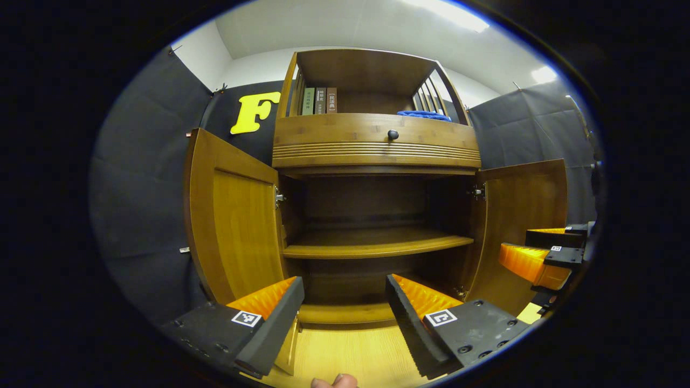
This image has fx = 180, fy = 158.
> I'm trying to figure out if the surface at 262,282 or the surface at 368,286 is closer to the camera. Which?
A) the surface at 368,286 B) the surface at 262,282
B)
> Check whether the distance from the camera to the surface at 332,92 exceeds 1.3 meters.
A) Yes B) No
B)
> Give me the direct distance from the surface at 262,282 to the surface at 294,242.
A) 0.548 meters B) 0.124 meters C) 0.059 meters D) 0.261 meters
D)
